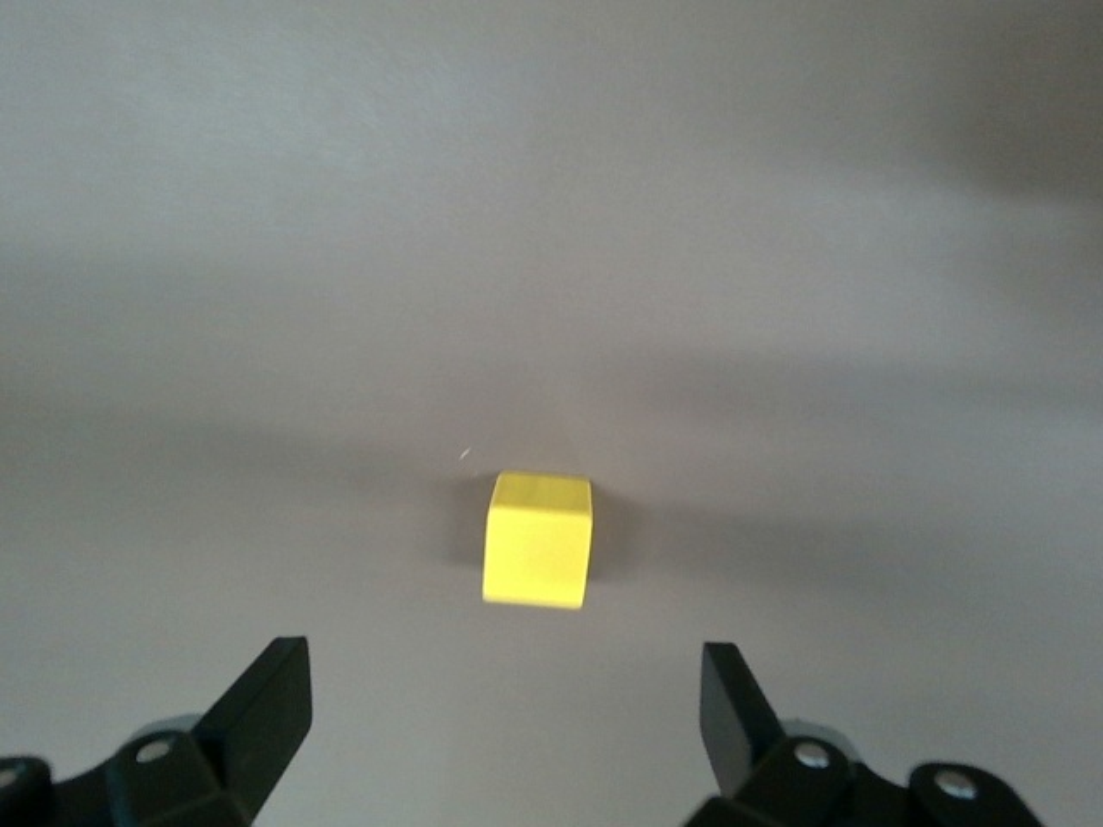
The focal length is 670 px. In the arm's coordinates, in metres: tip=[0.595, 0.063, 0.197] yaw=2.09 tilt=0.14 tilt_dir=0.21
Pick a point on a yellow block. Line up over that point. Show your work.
Yellow block: pixel (542, 516)
Where the gripper would land: (546, 439)
Error right in the image ≈ 0.000 m
Error up in the image ≈ -0.023 m
Image right, in the arm's axes = (cos(yaw), sin(yaw)) = (cos(2.09), sin(2.09)) = (-0.496, 0.868)
Image up, in the arm's axes = (-sin(yaw), cos(yaw)) = (-0.868, -0.496)
Move = error right × image right + error up × image up = 0.000 × (-0.496, 0.868) + (-0.023) × (-0.868, -0.496) = (0.020, 0.011) m
Target = tip + move = (0.595, 0.063) + (0.020, 0.011) = (0.615, 0.074) m
Distance to move = √(0.020² + 0.011²) = 0.023 m
Lined up before the move (within 0.02 m)? 0.023 ≥ 0.02, so no
